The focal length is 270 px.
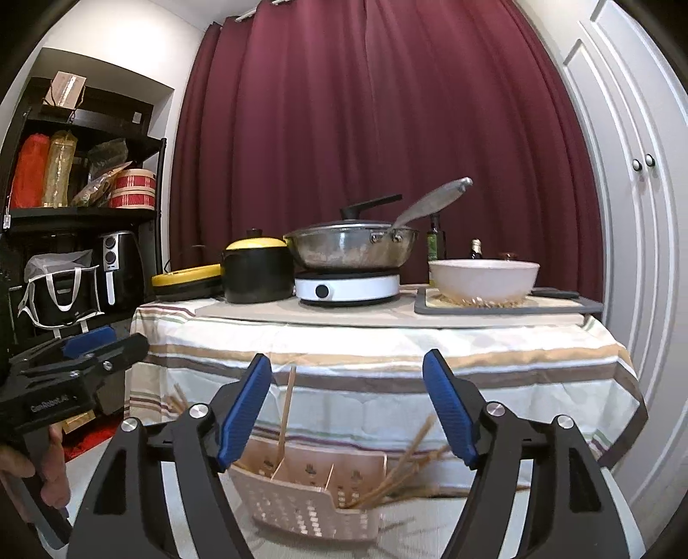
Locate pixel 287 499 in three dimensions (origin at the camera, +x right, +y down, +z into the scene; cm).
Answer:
(-6.4, 23.0, 21.6)

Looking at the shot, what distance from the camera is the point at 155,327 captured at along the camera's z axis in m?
0.622

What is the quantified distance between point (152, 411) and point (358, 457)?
726 mm

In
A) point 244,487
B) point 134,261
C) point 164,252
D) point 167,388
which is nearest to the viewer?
point 244,487

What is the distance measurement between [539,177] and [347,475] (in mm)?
995

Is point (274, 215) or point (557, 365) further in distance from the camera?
point (274, 215)

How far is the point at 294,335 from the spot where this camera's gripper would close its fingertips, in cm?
37.3

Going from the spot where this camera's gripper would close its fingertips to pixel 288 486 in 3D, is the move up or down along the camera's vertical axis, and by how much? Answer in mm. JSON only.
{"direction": "down", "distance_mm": 164}

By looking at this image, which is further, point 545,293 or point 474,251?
point 474,251

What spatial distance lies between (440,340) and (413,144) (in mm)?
737

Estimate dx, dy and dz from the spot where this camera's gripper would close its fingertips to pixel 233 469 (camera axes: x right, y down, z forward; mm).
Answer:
(-130, 167, 99)

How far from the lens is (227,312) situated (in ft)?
1.978

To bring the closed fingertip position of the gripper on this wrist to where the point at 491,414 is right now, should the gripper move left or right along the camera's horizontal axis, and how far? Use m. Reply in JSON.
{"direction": "right", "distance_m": 0.053}

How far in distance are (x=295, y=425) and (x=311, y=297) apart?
0.873 feet

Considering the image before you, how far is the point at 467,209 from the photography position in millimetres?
814

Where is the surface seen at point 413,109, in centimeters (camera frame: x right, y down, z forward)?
(24.3, -66.3, 77.3)

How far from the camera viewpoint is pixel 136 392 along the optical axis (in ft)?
1.948

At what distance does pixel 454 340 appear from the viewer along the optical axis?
39.7cm

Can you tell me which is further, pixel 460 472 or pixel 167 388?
pixel 167 388

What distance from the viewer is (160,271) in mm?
936

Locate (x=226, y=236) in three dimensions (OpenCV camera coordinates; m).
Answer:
(-0.536, -0.242, 1.077)

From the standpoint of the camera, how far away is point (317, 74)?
824 millimetres

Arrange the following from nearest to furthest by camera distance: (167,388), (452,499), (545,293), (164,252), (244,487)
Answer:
1. (244,487)
2. (452,499)
3. (545,293)
4. (167,388)
5. (164,252)

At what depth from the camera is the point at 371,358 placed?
40.6 centimetres

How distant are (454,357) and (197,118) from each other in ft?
4.776

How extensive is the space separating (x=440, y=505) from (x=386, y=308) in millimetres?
398

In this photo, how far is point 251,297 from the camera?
671mm
